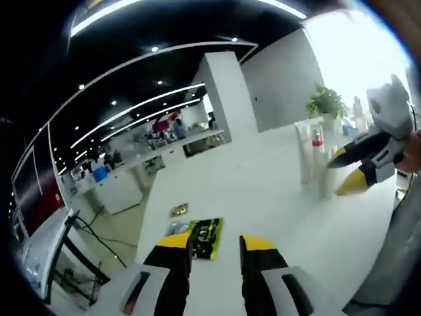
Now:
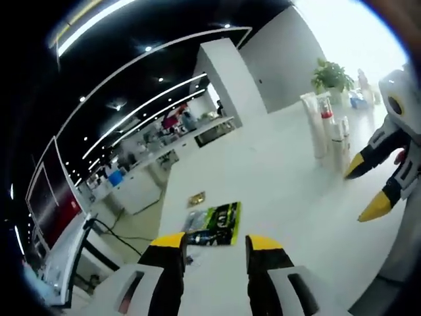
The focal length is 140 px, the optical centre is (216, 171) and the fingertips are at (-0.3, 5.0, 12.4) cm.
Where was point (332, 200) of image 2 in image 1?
[314, 224]
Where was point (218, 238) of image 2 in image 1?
[198, 252]
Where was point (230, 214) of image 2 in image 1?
[211, 230]
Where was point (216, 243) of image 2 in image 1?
[196, 256]
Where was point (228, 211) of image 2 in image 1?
[210, 226]
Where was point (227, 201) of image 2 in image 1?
[209, 216]
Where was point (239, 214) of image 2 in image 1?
[221, 230]
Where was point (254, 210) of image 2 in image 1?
[238, 226]
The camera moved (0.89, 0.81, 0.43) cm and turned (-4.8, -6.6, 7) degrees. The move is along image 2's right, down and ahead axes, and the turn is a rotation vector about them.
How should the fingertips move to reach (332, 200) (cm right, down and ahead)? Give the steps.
In image 1: (314, 224)
Lens distortion: too large to triangulate
Estimated depth ≈ 19.9 cm
Right of the camera ≈ 22.7 cm
Down from the camera ≈ 5.8 cm
From the fingertips = (right, down, depth) − fingertips = (22.7, 5.8, 19.9) − (-0.3, 5.0, 12.4) = (23.0, 0.8, 7.5) cm
Would closing now pinch that exact spot? no
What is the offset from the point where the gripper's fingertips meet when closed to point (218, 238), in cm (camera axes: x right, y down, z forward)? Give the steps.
In image 1: (198, 252)
Lens distortion: too large to triangulate
Estimated depth ≈ 26.7 cm
Right of the camera ≈ 0.4 cm
Down from the camera ≈ 14.1 cm
From the fingertips = (right, down, depth) − fingertips = (0.4, 14.1, 26.7) − (-0.3, 5.0, 12.4) = (0.7, 9.1, 14.3) cm
Would closing now pinch that exact spot? no
